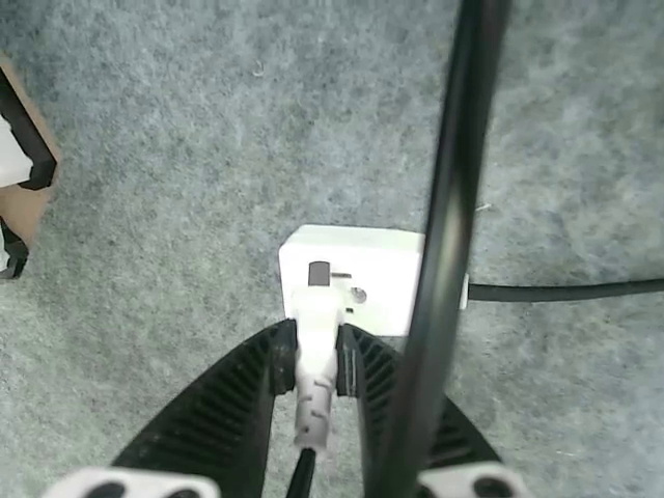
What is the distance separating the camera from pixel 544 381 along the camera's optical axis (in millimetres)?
156

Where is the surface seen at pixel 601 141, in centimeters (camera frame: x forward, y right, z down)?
(12.4, 6.8, -2.9)

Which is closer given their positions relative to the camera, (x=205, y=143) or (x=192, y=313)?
(x=205, y=143)

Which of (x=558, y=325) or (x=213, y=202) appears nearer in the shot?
(x=558, y=325)

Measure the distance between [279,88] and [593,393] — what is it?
140mm

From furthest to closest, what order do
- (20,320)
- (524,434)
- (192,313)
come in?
1. (20,320)
2. (192,313)
3. (524,434)

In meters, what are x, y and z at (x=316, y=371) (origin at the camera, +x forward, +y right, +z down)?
(0.126, -0.007, 0.033)

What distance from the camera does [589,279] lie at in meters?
0.139

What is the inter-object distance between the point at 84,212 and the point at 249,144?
0.082 m

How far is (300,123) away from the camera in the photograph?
14.8 cm

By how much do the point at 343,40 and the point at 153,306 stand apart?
0.432 feet

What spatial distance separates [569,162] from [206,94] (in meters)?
0.112

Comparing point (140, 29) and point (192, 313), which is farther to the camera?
point (192, 313)

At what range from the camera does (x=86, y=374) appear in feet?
0.749

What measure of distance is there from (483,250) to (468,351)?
0.038 m

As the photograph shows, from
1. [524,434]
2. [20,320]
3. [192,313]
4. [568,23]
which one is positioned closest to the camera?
[568,23]

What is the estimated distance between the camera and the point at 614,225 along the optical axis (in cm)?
13.1

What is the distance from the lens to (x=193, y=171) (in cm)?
16.5

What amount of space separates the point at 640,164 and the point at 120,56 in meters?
0.161

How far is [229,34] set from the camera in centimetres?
14.3

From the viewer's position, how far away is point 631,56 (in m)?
0.115

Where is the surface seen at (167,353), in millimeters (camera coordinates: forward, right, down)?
(205, -76, 45)

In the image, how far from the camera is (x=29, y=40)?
164 millimetres
